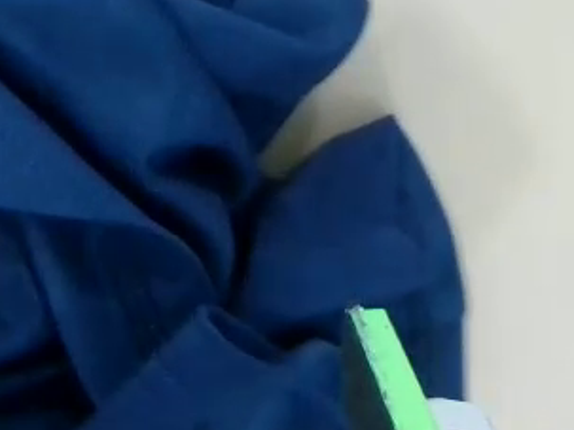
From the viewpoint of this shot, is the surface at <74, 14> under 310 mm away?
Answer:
Yes.
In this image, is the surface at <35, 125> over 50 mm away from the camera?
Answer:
Yes.
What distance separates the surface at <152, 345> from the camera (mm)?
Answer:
142
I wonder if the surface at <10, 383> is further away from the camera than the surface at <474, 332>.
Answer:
No.
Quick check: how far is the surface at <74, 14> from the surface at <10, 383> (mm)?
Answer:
83
